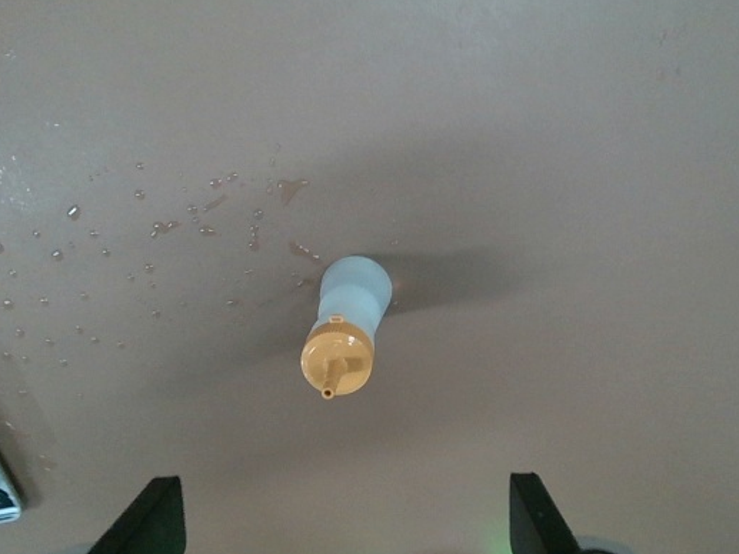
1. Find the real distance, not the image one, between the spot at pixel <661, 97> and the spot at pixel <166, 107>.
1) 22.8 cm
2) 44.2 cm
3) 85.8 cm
2) 44.2 cm
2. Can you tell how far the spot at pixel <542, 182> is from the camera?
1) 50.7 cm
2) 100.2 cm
1) 50.7 cm
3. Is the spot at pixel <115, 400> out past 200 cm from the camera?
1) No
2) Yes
1) No
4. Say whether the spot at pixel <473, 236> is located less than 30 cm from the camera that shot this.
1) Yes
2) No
2) No
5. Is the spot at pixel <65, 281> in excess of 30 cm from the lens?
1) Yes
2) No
1) Yes
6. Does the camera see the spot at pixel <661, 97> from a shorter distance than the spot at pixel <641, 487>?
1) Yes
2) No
1) Yes
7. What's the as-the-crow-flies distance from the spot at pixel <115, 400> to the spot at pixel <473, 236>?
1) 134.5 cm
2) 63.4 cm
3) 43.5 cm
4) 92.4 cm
3) 43.5 cm
